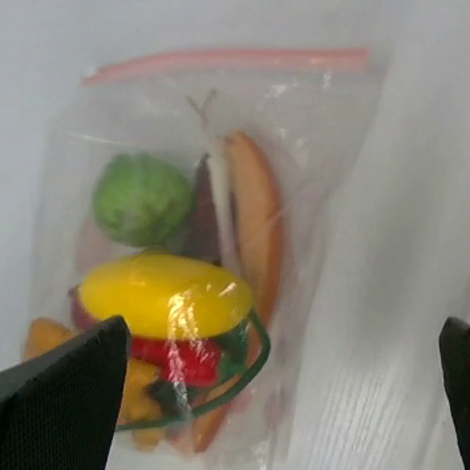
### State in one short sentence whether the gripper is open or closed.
The gripper is open.

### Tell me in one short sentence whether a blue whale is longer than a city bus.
Yes, an adult blue whale is longer than a typical city bus.

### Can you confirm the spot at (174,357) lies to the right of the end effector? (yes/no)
no

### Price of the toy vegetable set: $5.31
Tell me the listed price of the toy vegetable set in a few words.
It is $5.31.

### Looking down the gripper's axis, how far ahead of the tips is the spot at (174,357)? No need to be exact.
4 inches

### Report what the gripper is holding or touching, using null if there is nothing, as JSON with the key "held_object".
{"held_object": null}

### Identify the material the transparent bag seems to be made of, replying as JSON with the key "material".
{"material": "plastic"}

